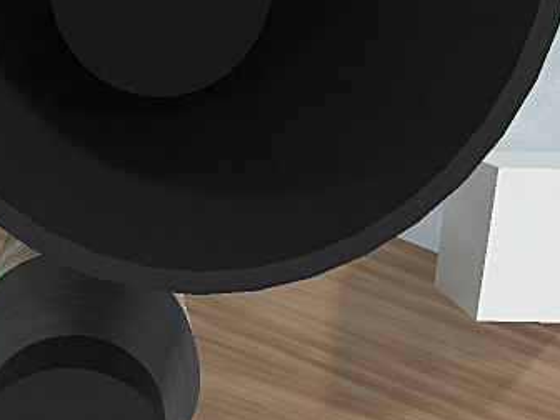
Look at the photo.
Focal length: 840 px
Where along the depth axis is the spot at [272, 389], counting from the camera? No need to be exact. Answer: approx. 22 cm
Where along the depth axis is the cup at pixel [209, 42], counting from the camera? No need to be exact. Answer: approx. 20 cm
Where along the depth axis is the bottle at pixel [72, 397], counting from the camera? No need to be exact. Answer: approx. 12 cm
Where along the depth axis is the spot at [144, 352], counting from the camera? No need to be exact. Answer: approx. 13 cm
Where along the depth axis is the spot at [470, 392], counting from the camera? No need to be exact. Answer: approx. 24 cm
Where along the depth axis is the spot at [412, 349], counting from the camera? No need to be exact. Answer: approx. 23 cm
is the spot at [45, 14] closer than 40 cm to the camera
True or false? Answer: true
